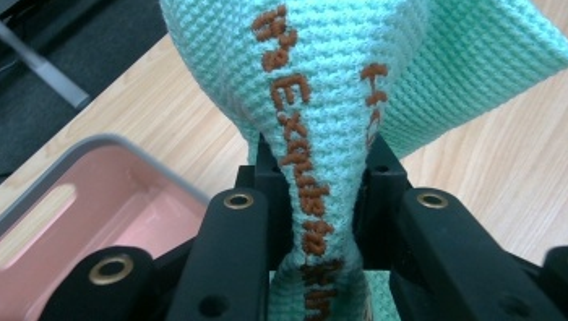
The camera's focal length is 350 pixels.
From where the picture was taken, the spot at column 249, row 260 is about 6.0 cm away.
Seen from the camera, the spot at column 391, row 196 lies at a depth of 8.3 cm.
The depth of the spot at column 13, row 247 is 34.7 cm.
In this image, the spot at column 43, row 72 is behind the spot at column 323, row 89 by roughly 137.9 cm.
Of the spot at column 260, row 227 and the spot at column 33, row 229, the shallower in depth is the spot at column 260, row 227.
